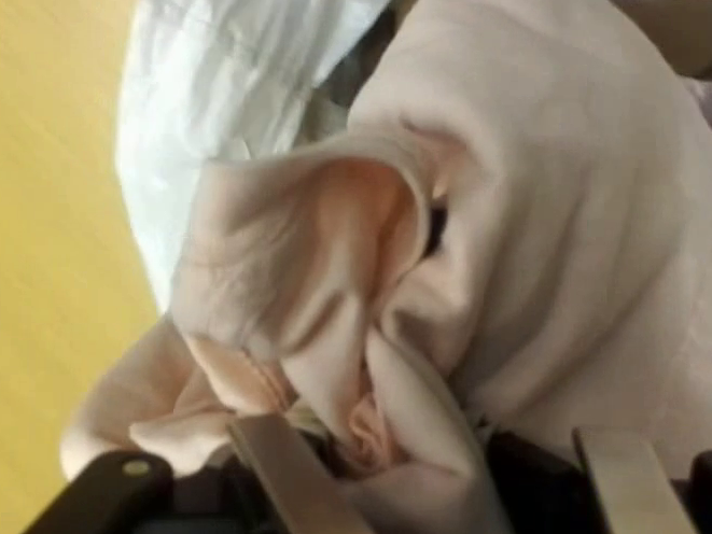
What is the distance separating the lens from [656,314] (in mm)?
149

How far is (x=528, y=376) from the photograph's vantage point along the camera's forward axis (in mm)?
139

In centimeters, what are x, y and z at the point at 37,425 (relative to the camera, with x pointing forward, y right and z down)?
(63.8, -27.2, 13.6)

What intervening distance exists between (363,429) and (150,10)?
210mm

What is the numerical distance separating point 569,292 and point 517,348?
13 mm

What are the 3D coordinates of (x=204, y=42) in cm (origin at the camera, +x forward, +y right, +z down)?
(27.9, -5.4, -7.9)

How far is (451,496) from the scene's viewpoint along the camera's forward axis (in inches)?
4.65

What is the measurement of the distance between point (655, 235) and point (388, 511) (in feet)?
0.245

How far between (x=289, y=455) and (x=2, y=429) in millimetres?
640

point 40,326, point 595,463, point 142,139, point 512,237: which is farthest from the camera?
point 40,326

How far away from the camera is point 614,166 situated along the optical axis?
0.142m

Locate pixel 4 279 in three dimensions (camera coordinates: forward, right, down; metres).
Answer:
(0.588, -0.275, 0.009)

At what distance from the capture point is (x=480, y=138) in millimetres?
132

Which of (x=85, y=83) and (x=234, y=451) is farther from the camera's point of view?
(x=85, y=83)

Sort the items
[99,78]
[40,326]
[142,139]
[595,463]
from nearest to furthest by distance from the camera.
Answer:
1. [595,463]
2. [142,139]
3. [99,78]
4. [40,326]

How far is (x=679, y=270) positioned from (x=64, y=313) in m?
0.505

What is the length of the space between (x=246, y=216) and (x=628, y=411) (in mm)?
76

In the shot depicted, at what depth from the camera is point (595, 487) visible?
0.108m

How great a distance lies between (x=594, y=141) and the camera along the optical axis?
141mm

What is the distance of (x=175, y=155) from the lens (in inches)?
11.91

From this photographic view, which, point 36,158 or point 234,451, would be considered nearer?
point 234,451

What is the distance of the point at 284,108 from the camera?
11.51 inches

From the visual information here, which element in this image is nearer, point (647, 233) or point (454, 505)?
point (454, 505)
